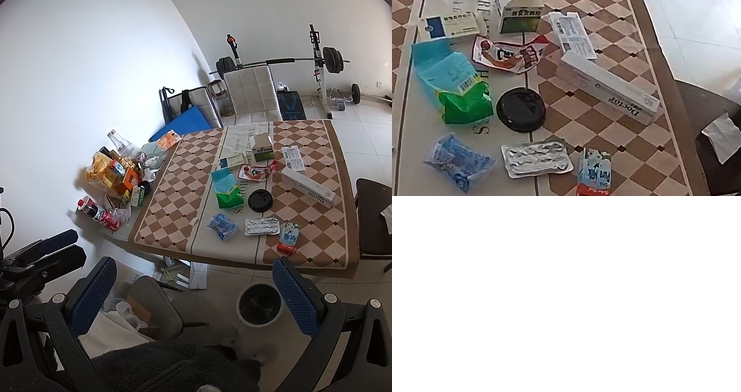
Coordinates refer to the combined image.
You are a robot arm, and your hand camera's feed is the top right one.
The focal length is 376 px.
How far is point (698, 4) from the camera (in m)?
2.593
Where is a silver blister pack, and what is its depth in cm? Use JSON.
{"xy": [536, 159], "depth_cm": 61.9}
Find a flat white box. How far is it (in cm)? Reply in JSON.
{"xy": [450, 26], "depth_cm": 73.8}
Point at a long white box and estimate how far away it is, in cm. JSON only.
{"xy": [609, 84], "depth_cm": 72.1}
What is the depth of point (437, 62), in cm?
65.4
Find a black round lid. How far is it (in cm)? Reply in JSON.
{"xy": [521, 109], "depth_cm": 66.2}
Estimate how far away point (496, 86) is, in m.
0.687
